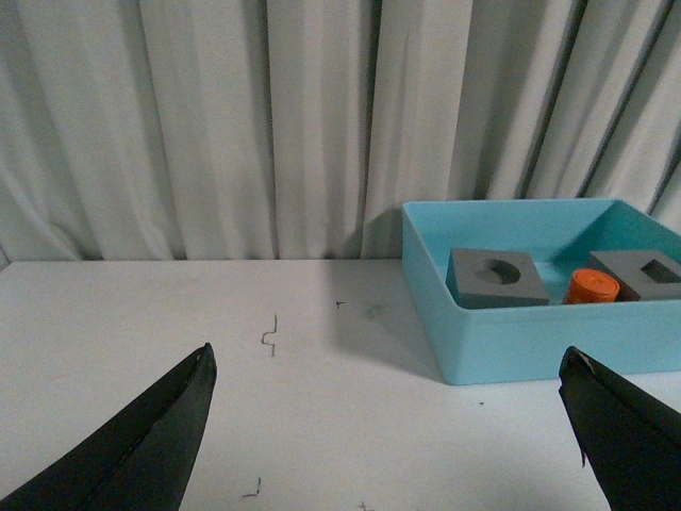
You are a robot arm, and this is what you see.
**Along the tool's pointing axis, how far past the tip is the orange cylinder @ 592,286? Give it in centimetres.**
28.2 cm

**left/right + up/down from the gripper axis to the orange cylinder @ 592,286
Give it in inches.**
right: 9.8 in, down: 6.6 in

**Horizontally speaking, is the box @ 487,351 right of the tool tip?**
yes

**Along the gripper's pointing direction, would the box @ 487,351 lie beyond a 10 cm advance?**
yes

